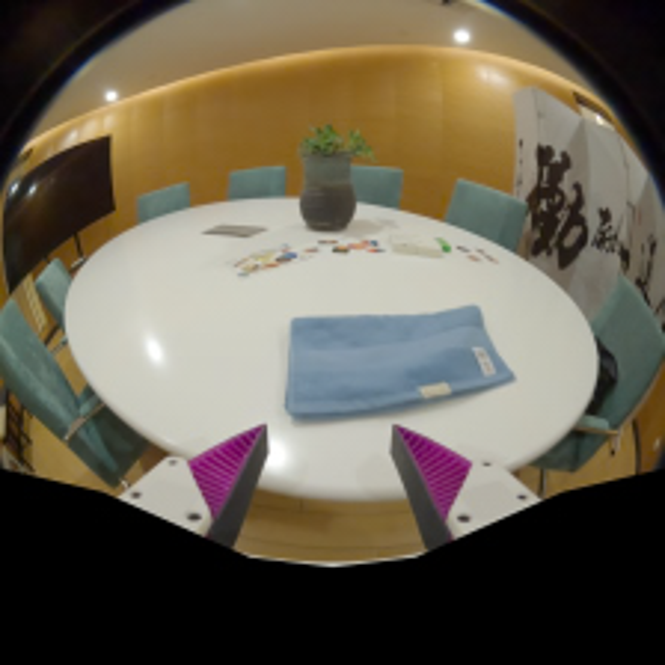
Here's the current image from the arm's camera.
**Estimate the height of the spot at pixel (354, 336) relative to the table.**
around 1.8 cm

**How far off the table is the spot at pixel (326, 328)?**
around 2.1 cm

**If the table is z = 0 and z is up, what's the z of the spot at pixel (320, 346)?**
around 1.7 cm

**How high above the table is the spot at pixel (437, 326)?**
around 2.4 cm

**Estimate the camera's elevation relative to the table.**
around 26.4 cm

